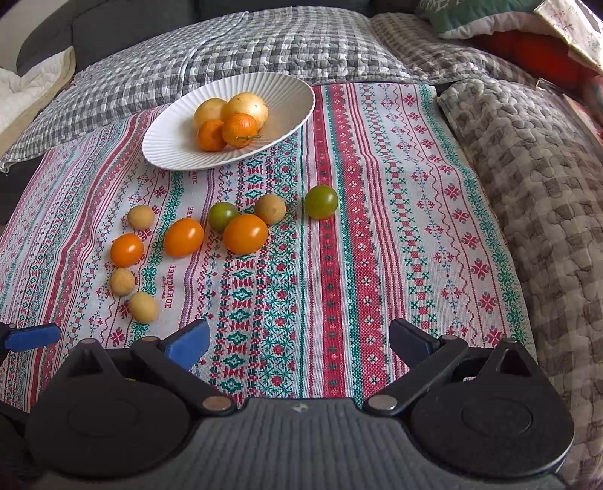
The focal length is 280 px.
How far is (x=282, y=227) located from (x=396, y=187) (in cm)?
11.5

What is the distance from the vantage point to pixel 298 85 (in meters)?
0.307

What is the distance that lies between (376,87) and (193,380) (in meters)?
0.384

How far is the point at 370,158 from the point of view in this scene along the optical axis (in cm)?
25.9

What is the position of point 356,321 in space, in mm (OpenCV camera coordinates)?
(41, 47, 196)

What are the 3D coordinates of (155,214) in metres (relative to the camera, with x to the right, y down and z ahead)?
(-0.156, -0.045, 0.275)

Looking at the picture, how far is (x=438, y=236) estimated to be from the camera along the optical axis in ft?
0.716

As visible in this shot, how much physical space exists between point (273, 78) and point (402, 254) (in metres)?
0.294

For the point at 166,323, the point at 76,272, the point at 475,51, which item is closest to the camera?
the point at 166,323

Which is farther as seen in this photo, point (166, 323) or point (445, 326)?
point (166, 323)

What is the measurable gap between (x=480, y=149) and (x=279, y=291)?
0.928ft

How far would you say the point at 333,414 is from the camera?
2.06 inches

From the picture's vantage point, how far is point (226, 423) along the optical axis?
0.160 ft

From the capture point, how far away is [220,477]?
0.034 metres

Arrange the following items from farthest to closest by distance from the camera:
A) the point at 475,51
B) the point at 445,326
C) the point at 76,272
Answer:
the point at 475,51 → the point at 76,272 → the point at 445,326

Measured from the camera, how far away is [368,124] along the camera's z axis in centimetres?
30.4

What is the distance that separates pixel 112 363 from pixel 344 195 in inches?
9.09

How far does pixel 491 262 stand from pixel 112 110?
0.614 m

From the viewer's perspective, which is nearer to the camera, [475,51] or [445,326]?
[445,326]

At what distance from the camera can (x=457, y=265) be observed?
201 millimetres

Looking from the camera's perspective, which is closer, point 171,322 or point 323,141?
point 171,322

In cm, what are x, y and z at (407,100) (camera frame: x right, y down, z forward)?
(14.5, -20.8, 31.4)

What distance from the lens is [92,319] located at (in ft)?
0.688
